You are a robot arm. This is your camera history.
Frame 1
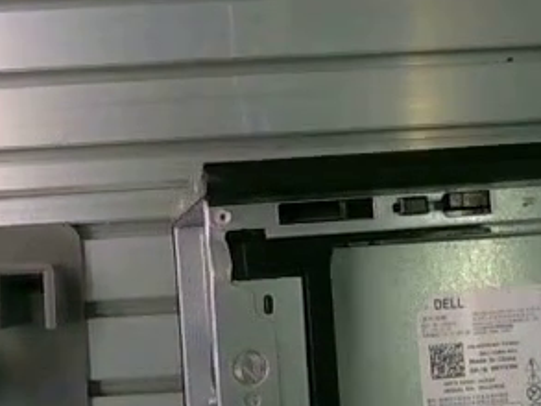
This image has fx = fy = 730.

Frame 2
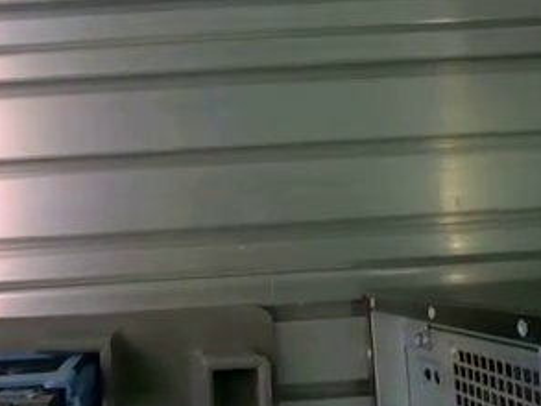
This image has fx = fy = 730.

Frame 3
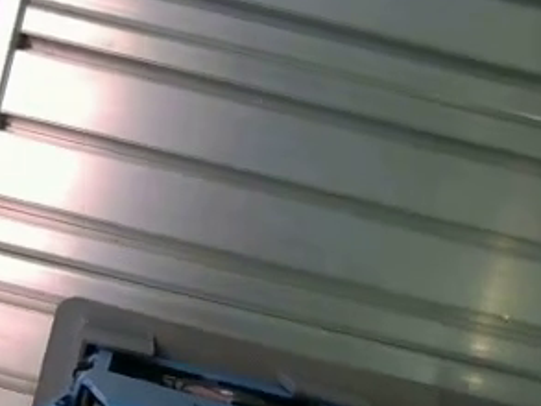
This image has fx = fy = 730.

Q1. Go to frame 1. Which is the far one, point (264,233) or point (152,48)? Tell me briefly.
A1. Measured from the camera, the farther of point (264,233) and point (152,48) is point (152,48).

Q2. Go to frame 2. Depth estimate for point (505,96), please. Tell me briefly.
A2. Looking through the camera, point (505,96) is about 39.7 centimetres away.

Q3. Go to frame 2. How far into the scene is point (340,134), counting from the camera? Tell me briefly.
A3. The estimated depth of point (340,134) from the camera is 38.0 centimetres.

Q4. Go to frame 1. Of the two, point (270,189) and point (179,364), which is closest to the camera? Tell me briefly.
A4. For point (270,189) versus point (179,364), closer to the camera is point (270,189).

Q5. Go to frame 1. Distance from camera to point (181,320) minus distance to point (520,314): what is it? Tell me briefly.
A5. Depth-wise, point (181,320) exceeds point (520,314) by 13.0 centimetres.

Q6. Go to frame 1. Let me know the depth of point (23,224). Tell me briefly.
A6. Seen from the camera, point (23,224) lies at a depth of 35.2 centimetres.

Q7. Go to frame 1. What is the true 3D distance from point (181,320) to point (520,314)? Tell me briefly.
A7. As the crow flies, point (181,320) to point (520,314) is 17.6 centimetres.

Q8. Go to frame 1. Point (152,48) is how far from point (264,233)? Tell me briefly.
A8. The segment joining point (264,233) and point (152,48) has a length of 19.8 centimetres.

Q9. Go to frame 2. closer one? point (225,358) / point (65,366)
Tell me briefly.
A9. In the depth comparison of point (225,358) and point (65,366), the closer one is point (65,366).

